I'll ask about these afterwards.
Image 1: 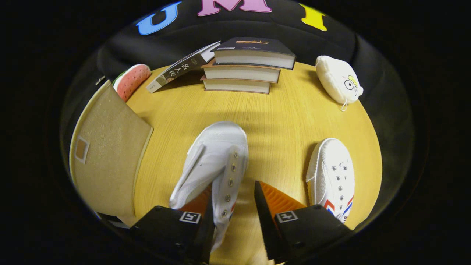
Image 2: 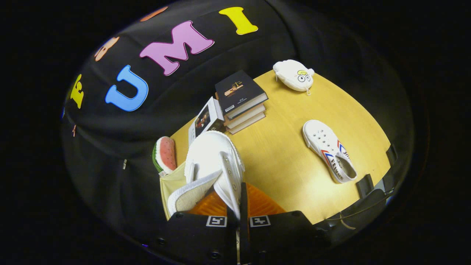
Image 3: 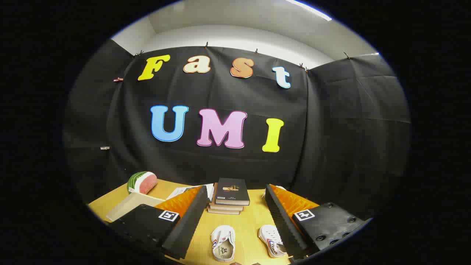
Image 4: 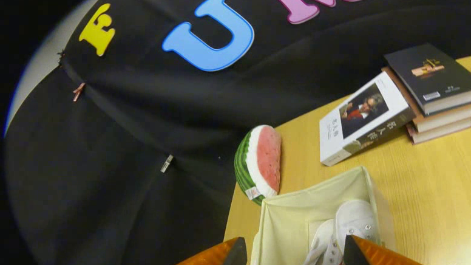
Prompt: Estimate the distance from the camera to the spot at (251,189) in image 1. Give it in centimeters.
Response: 16.4 cm

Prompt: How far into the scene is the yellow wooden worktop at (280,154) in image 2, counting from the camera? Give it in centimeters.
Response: 37.3 cm

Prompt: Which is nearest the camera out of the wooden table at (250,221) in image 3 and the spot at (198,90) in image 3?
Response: the wooden table at (250,221) in image 3

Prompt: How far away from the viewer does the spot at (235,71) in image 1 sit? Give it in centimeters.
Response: 22.7 cm

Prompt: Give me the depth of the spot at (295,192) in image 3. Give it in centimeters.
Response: 102.0 cm

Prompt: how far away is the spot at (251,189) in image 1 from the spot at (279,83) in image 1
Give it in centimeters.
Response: 30.7 cm

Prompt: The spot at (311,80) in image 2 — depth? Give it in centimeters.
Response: 37.7 cm

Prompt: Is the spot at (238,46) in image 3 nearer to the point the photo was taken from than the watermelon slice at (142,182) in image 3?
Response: no

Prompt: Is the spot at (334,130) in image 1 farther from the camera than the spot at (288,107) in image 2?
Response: no

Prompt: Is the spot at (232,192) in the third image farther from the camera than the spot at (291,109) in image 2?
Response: yes

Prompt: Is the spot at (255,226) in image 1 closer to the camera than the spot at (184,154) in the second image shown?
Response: yes

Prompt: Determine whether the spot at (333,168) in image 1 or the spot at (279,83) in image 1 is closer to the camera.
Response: the spot at (333,168) in image 1

